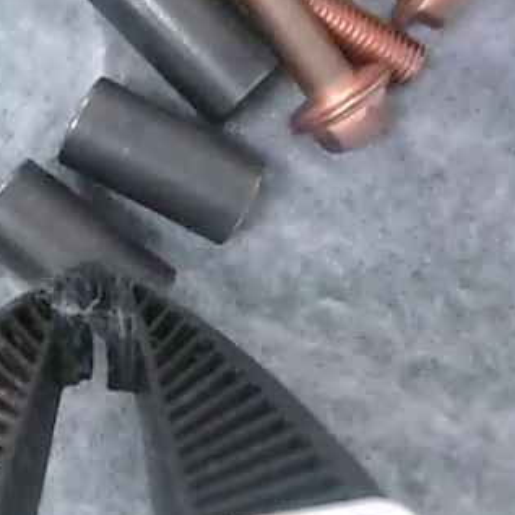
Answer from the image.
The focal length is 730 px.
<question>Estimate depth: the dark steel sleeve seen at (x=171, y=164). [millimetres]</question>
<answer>The camera sees the dark steel sleeve seen at (x=171, y=164) at a depth of 130 mm.</answer>
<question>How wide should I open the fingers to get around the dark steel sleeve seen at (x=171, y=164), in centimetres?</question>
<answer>The dark steel sleeve seen at (x=171, y=164) has a width of 1.7 cm.</answer>
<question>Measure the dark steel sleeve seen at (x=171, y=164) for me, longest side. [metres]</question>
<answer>The object referred to as the dark steel sleeve seen at (x=171, y=164) is roughly 0.035 m long.</answer>
